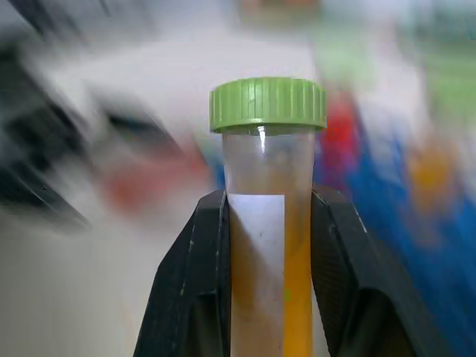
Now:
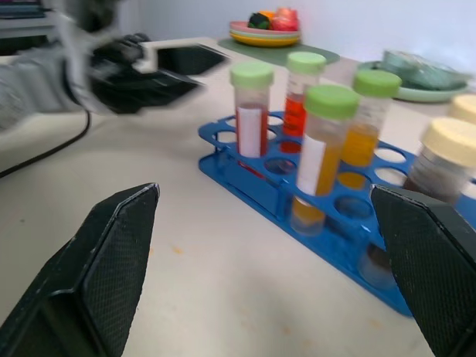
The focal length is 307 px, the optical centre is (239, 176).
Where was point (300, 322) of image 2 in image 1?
out of view
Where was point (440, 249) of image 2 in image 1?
on the gripper
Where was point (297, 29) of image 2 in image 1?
out of view
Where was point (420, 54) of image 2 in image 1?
out of view
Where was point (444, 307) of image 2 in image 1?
on the gripper
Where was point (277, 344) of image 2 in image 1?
out of view
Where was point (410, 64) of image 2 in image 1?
out of view
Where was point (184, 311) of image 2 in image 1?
out of view
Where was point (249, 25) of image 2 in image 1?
out of view
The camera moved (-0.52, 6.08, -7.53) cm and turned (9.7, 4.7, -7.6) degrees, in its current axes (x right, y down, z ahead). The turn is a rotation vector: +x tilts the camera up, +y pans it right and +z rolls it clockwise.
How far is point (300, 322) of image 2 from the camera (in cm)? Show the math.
Same point in image 1: out of view, so can't triangulate
Depth ≈ 19.6 cm
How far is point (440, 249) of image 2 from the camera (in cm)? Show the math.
Same point in image 1: it moves with the camera, so can't triangulate
Depth ≈ 6.7 cm
